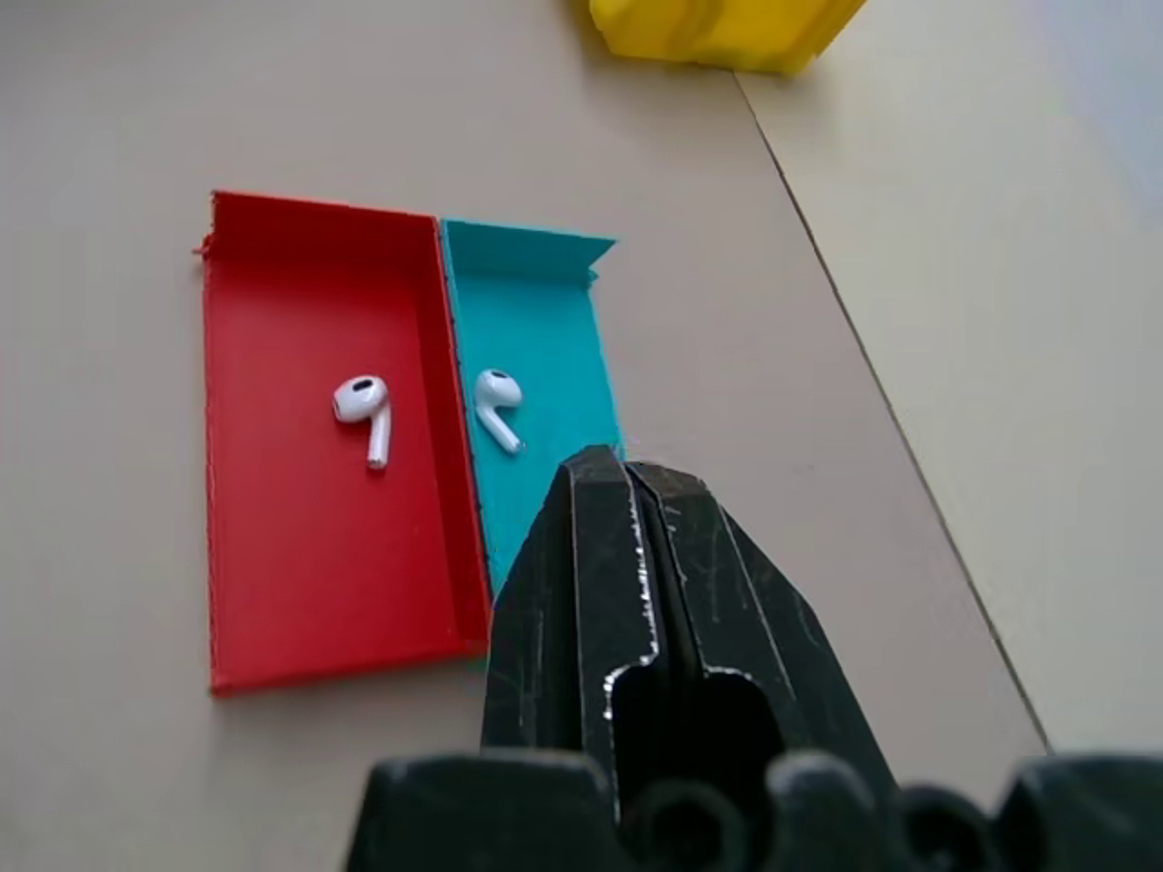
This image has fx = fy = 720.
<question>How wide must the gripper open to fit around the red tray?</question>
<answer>0.076 m</answer>
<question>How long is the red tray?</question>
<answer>0.143 m</answer>
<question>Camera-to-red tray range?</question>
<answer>0.213 m</answer>
